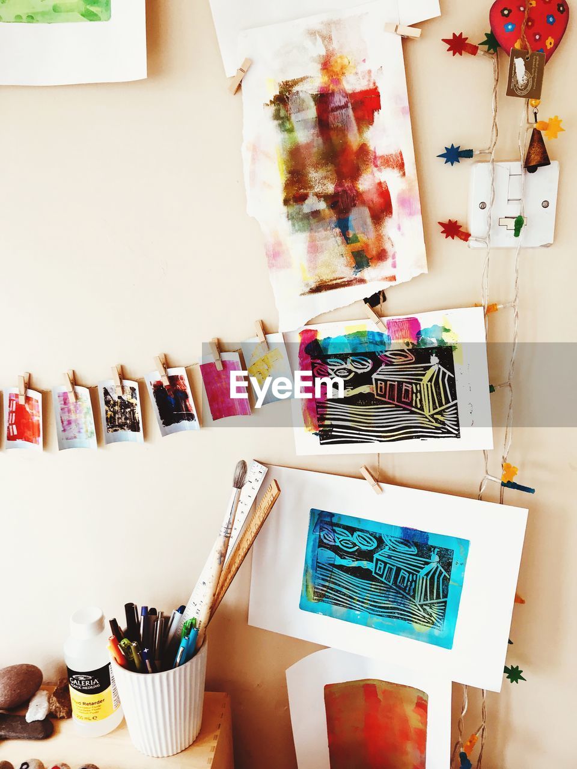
In camera coordinates, the pen at [172, 636] has a depth of 746 mm.
From the light switch plate at [512, 205] to the paintbrush at [214, 562] it is 438 mm.
The range from the camera to the paintbrush at [214, 562] is 726 mm.
From the viewpoint of this photo, the spot at [234, 653] is 812 mm away.
The z-distance from the camera to the light switch plate at [512, 205] is 706 mm.
The distance of the pen at [172, 636] from the plastic bottle with white cap at [91, 673] is about 87 mm.
The distance between the lens and the plastic bottle with white cap at [91, 673] is 744 mm.
